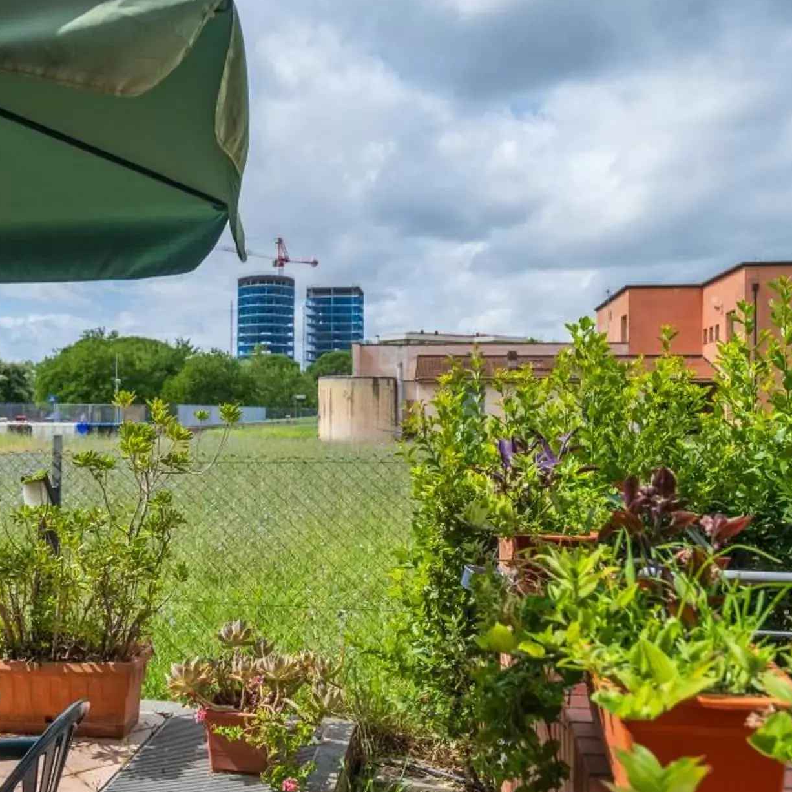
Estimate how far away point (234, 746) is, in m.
3.604
